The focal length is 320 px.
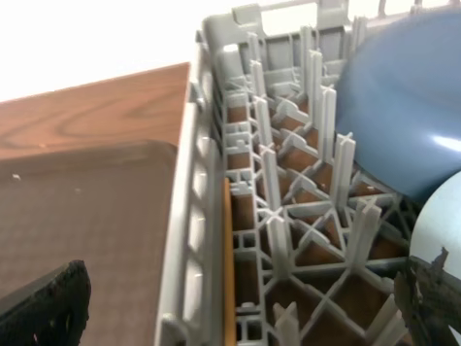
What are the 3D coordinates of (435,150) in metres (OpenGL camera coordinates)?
(0.127, 0.014, -0.191)

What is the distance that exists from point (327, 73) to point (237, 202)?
217 mm

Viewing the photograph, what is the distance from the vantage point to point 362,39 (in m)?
0.31

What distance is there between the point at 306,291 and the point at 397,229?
0.09 metres

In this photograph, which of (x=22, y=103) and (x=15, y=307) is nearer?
(x=15, y=307)

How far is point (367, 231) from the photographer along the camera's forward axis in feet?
0.60

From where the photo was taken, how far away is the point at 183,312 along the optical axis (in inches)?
6.08

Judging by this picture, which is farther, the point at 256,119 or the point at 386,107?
the point at 256,119

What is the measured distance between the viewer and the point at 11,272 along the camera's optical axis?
293 millimetres

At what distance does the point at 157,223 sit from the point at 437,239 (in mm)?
224

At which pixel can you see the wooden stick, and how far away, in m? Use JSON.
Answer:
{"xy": [227, 261], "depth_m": 0.240}

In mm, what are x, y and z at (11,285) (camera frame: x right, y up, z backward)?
(-196, -100, -284)

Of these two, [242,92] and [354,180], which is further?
[242,92]

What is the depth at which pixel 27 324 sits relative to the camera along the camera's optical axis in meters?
0.07

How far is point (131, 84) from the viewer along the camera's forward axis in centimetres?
46.6

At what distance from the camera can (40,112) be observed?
0.47m

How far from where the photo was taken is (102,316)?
25.0 centimetres

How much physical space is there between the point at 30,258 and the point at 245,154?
22.8 cm
